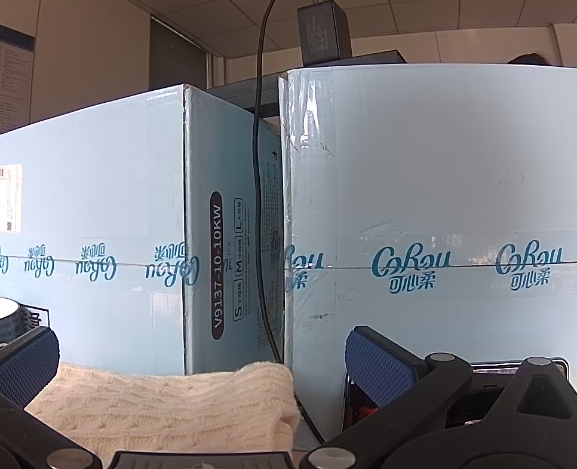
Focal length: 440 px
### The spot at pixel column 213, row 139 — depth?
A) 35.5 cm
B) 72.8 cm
A

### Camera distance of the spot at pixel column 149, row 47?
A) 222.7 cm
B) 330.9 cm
B

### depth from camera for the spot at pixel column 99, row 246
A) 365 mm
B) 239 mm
A

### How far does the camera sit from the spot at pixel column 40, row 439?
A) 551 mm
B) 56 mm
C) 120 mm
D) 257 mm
B

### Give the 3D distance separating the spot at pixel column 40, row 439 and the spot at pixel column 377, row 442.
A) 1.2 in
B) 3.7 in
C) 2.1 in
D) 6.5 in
C

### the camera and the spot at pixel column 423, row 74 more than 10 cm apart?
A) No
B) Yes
B

